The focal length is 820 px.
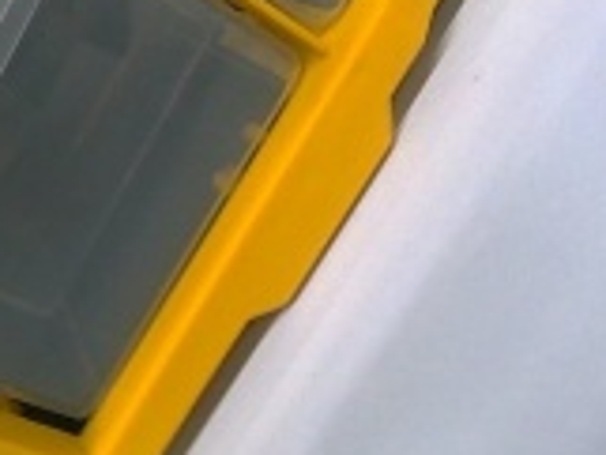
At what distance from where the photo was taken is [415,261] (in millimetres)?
191

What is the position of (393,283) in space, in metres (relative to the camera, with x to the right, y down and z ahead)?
(0.020, 0.013, 0.194)

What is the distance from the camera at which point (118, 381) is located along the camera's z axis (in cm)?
21.7

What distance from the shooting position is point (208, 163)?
0.683 feet

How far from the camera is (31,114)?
0.182 metres

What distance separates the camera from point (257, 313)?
214mm

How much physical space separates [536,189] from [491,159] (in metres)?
0.016

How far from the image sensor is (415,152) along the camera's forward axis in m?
0.207

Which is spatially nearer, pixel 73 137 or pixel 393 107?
pixel 73 137

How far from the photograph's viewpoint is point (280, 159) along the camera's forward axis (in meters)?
0.204

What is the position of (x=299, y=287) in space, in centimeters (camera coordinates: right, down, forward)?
(-0.2, 1.6, 21.9)

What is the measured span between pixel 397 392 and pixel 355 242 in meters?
0.044

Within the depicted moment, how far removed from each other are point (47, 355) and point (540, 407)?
120 mm

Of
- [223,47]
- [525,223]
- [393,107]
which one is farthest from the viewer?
[393,107]

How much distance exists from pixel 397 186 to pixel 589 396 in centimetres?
7.5

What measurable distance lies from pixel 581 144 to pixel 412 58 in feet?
0.170

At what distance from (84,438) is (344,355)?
0.077 metres

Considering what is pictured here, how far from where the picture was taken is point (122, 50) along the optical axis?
18.7cm

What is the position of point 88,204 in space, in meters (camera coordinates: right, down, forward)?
(-0.053, -0.006, 0.197)

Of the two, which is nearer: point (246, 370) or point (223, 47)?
point (223, 47)

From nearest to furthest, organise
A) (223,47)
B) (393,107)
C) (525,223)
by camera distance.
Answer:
(525,223)
(223,47)
(393,107)

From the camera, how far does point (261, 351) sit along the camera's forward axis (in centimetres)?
21.9

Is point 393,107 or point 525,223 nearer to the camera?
point 525,223
